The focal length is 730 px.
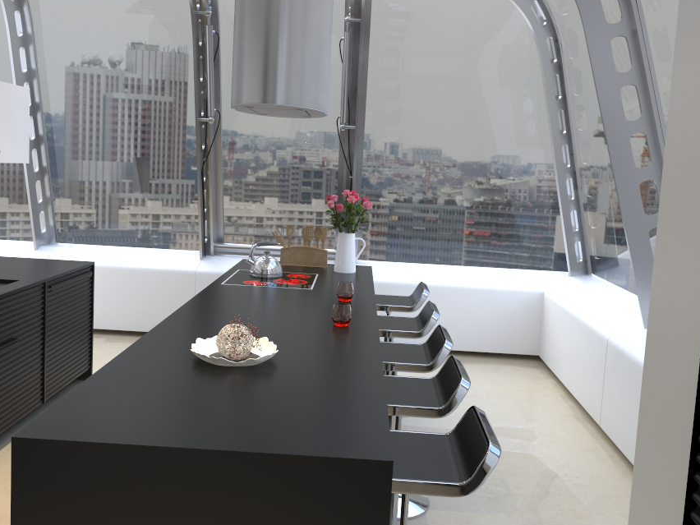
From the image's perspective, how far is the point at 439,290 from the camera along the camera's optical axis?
21.0ft

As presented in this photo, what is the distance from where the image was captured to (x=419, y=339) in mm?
6467

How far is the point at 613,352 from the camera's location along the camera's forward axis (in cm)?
451

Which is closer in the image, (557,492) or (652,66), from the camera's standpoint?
(557,492)

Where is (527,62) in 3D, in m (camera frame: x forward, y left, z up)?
(6.13, -1.50, 1.69)

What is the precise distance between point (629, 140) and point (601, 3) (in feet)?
3.40

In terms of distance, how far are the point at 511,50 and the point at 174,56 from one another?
9.40 feet

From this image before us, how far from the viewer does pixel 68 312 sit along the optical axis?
4.71m

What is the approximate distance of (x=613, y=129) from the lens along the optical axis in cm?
444

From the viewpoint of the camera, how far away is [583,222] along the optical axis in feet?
21.6

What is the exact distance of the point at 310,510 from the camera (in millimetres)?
1932

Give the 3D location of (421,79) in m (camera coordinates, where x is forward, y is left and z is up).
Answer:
(6.21, -0.61, 1.57)

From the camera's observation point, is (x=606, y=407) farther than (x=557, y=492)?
Yes

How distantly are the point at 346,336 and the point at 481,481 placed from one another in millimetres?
1303

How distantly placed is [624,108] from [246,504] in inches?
158

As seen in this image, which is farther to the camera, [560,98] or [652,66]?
[560,98]

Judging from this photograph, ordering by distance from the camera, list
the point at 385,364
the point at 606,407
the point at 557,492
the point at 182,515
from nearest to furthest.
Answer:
the point at 182,515 < the point at 385,364 < the point at 557,492 < the point at 606,407

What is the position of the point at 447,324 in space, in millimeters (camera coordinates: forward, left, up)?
(6444, -856, -541)

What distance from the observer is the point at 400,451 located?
228cm

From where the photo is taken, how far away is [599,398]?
4731mm

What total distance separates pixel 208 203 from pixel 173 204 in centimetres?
33

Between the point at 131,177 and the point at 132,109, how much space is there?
636 mm

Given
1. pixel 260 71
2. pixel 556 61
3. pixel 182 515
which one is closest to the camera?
pixel 182 515
